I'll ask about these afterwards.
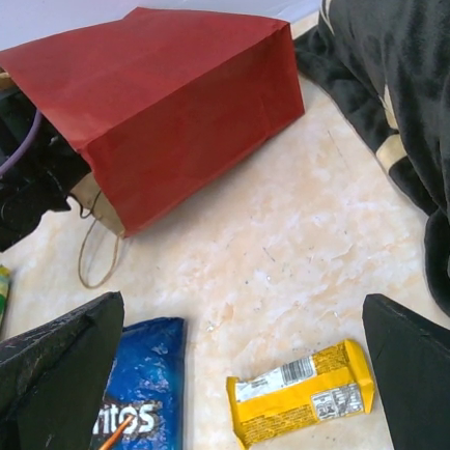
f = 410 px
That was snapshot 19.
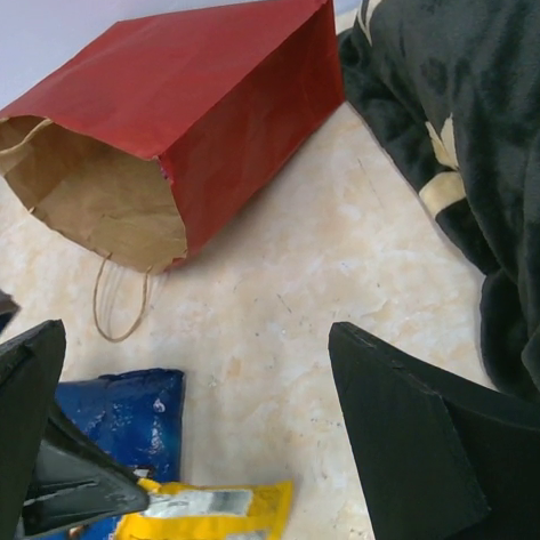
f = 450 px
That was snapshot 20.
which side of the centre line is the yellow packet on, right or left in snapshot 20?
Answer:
left
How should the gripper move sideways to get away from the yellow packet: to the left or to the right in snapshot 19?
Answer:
left
